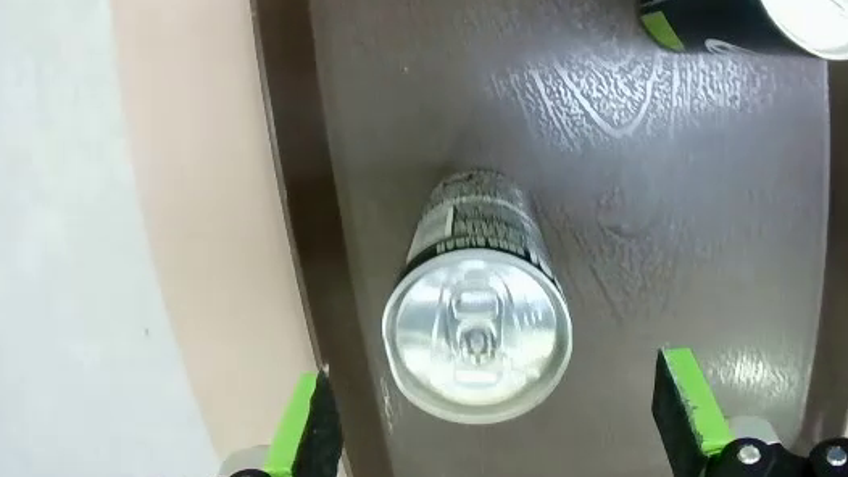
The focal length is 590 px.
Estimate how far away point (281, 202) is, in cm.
24.7
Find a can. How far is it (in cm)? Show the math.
Pixel: (476, 323)
Edges: (382, 333), (552, 271)
Apparent size = sqrt((552 - 382)^2 + (333 - 271)^2) = 181 px
True size ≈ 4.9 cm
Distance from the camera = focal length * true size / apparent size = 590 * 4.9 / 181 = 16.0 cm
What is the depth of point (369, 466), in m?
0.30
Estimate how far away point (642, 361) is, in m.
0.29
